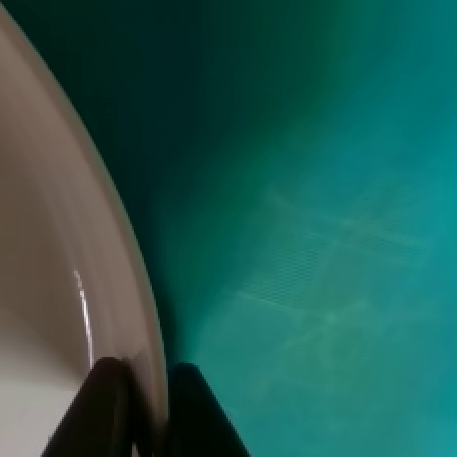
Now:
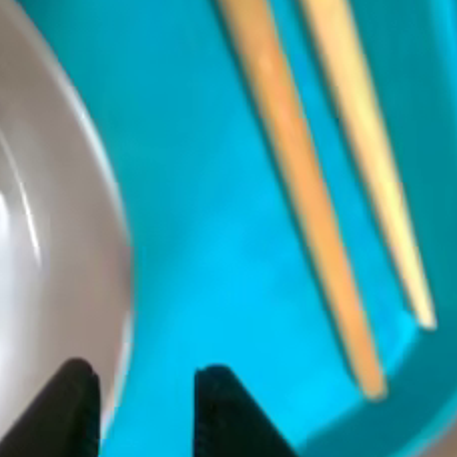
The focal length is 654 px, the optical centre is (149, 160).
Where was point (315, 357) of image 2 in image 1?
out of view
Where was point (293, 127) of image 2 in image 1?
out of view
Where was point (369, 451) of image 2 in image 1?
out of view
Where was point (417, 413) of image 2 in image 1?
out of view
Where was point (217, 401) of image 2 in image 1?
on the gripper
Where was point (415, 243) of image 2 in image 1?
out of view
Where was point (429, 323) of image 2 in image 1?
out of view
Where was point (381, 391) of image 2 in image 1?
out of view
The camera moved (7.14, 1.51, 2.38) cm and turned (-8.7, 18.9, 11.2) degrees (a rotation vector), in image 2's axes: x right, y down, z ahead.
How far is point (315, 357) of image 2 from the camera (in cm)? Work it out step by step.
In image 1: out of view, so can't triangulate
Estimated depth ≈ 17.3 cm
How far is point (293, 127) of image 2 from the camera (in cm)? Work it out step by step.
In image 1: out of view, so can't triangulate
Estimated depth ≈ 12.4 cm
